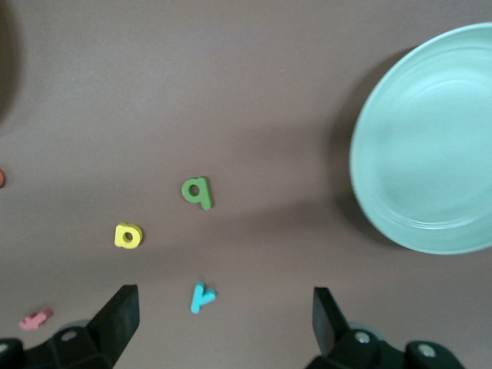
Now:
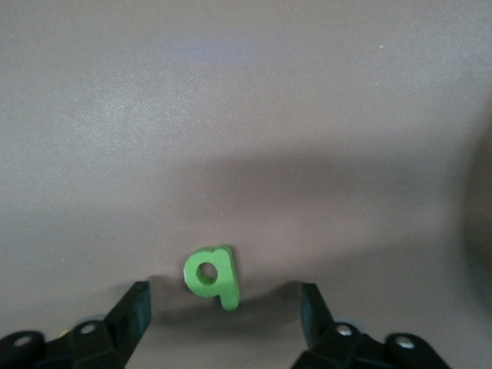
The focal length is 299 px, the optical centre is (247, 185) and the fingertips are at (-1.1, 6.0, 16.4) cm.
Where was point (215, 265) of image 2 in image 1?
[198, 186]
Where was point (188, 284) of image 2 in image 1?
[184, 196]
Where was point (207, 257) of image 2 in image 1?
[194, 182]
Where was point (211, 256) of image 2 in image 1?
[196, 181]
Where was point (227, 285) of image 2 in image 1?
[204, 196]
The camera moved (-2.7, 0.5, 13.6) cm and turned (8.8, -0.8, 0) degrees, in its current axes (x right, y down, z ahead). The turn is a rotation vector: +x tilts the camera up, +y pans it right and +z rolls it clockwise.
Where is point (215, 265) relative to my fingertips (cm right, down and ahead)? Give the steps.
In image 1: (198, 186)
Lens distortion: small
With the camera's turn undone = (198, 186) rotated by (-8.8, 0.8, 0) degrees = (202, 232)
Parallax in y = 232 - 265 = -33 px
Pixels from centre = 232 - 185 = 47 px
Depth = (focal length * move down - pixels from centre * move ahead) / parallax = (299 * 0.5 - 47 * 13.6) / (-33) = (149.5 - 639.2) / (-33) = -489.7 / (-33) = 14.8 cm
Right of the camera = (x - centre x) * depth / focal length = (215 - 247) * 14.8 / 299 = -1.6 cm
Down from the camera = (y - centre y) * depth / focal length = (265 - 185) * 14.8 / 299 = 4.0 cm
Offset = (right, down, depth) - fingertips = (-1.6, 4.0, 14.8) - (-1.1, 6.0, 16.4) = (-0.5, -2.0, -1.6) cm
Between the fingers? no
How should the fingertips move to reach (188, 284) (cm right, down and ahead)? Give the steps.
In image 1: (184, 196)
Lens distortion: small
With the camera's turn undone = (184, 196) rotated by (-8.8, 0.8, 0) degrees = (187, 243)
Parallax in y = 243 - 284 = -41 px
Pixels from centre = 243 - 185 = 58 px
Depth = (focal length * move down - pixels from centre * move ahead) / parallax = (299 * 0.5 - 58 * 13.6) / (-41) = (149.5 - 788.8) / (-41) = -639.3 / (-41) = 15.6 cm
Right of the camera = (x - centre x) * depth / focal length = (188 - 247) * 15.6 / 299 = -3.1 cm
Down from the camera = (y - centre y) * depth / focal length = (284 - 185) * 15.6 / 299 = 5.2 cm
Offset = (right, down, depth) - fingertips = (-3.1, 5.2, 15.6) - (-1.1, 6.0, 16.4) = (-2.0, -0.8, -0.8) cm
Between the fingers? maybe
